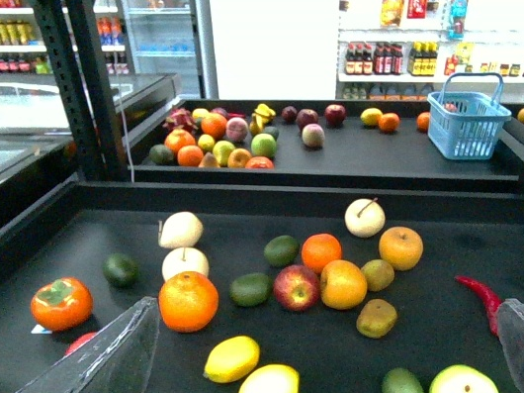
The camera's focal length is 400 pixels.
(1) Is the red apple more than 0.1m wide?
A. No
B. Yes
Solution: A
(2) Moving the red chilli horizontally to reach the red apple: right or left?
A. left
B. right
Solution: A
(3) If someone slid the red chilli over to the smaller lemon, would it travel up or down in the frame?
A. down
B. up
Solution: A
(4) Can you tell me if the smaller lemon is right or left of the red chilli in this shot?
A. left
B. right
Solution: A
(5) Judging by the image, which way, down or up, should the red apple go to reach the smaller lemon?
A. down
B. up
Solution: A
